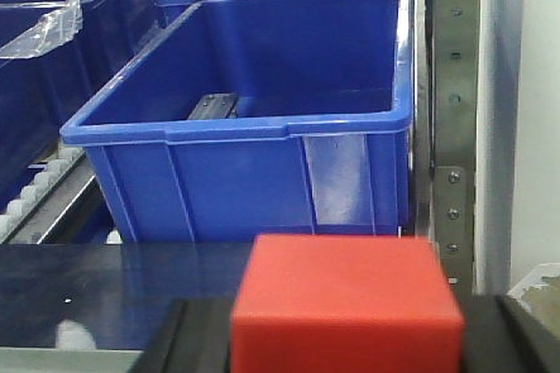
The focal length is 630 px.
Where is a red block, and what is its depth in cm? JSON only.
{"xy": [349, 323], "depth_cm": 8.1}
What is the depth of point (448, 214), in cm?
72.4
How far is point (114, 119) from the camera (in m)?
0.697
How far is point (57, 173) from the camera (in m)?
0.895
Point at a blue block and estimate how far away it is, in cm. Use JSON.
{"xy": [310, 158], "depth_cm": 61.1}
